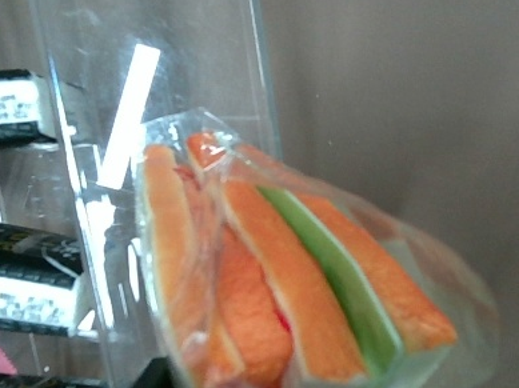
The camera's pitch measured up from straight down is 6°.
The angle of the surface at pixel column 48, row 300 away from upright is 87°.
